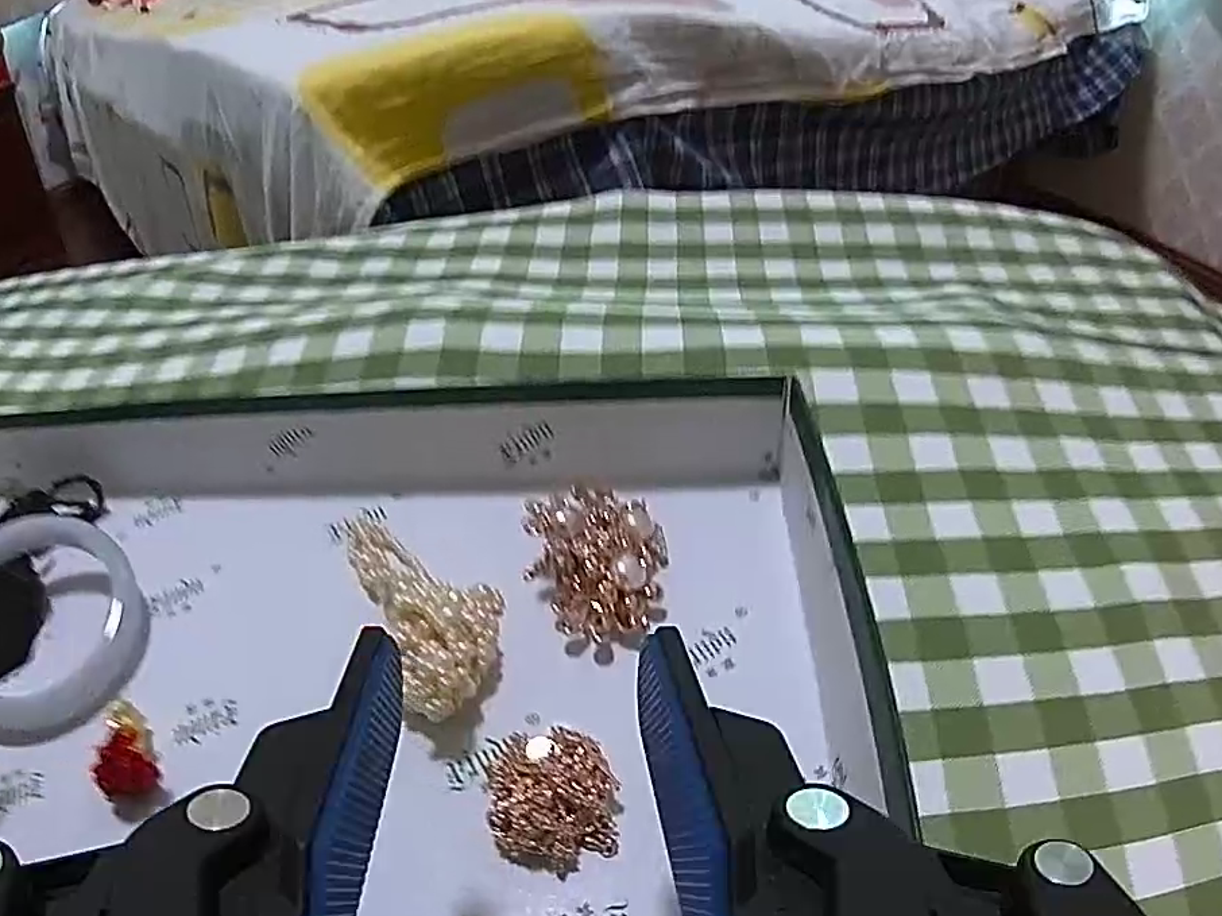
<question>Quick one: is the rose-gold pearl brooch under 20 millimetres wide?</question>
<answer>no</answer>
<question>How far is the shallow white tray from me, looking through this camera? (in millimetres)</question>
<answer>207 millimetres</answer>
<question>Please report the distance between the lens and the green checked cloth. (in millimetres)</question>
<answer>183 millimetres</answer>
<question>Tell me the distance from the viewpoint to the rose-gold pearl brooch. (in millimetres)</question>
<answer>205 millimetres</answer>
